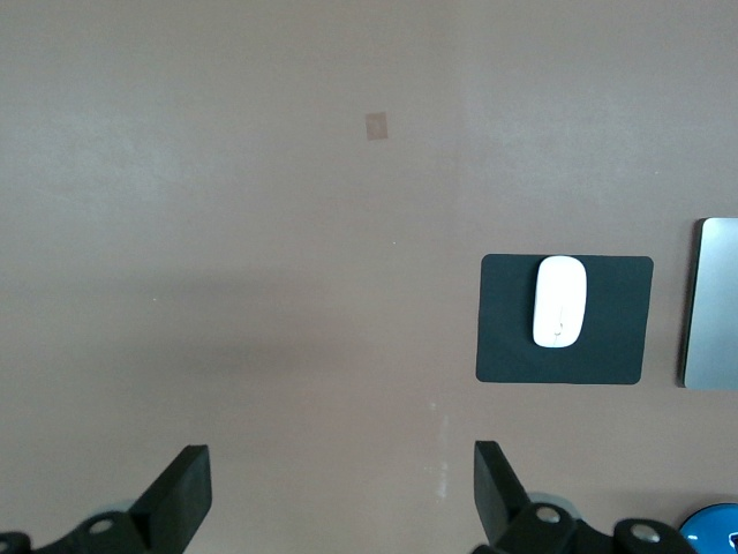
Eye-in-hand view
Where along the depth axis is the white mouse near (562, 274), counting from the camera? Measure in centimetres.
Maybe 53.0 cm.
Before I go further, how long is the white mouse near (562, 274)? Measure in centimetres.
Approximately 10.9 cm.
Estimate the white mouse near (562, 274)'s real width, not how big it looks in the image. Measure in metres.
About 0.060 m, judging by the image.
